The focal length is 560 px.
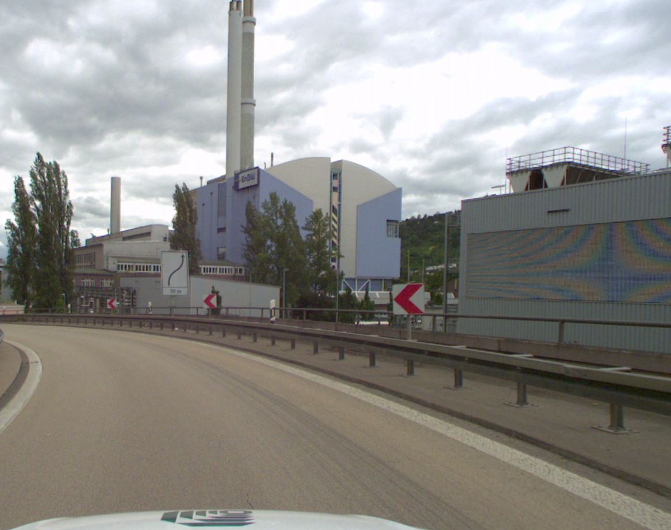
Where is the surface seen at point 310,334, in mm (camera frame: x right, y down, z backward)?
(-691, 1594, -13062)

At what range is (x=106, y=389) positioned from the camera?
361 inches

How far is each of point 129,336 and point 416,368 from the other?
1562 centimetres

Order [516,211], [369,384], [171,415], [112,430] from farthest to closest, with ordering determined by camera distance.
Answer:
[516,211] > [369,384] > [171,415] > [112,430]

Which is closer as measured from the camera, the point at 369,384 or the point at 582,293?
the point at 369,384

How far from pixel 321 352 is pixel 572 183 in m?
36.2

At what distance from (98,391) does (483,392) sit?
6.12 meters

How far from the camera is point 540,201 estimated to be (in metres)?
44.2

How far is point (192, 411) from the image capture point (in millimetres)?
7384

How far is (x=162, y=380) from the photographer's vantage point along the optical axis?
33.6ft

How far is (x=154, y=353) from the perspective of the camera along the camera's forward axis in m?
15.1

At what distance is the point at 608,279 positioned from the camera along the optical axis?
4061cm

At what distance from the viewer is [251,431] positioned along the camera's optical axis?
6.24 meters

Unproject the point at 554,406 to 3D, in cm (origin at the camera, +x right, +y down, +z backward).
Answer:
(244, 166, -727)

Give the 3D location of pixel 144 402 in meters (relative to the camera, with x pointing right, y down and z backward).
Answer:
(-2.91, 2.07, -8.00)

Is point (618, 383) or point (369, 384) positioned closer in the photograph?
point (618, 383)

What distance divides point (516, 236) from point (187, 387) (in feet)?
129

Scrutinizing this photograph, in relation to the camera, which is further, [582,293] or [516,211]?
[516,211]

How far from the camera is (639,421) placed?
654cm

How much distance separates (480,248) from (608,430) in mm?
42279

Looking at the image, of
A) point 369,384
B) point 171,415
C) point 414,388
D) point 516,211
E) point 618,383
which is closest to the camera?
point 618,383

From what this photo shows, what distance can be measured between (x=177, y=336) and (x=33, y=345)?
5613 millimetres

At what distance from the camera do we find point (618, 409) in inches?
277
